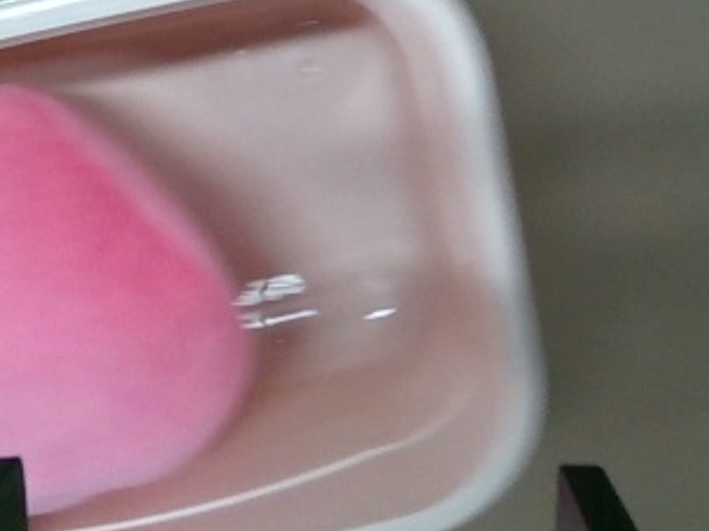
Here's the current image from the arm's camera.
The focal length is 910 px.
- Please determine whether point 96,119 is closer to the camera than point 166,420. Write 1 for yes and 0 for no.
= 0
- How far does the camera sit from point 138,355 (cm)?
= 36.1
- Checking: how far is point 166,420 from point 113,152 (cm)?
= 11.5
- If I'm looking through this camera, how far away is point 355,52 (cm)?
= 44.5
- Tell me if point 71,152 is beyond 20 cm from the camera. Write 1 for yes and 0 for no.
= 1
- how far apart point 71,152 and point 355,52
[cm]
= 15.2
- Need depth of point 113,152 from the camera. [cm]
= 38.7
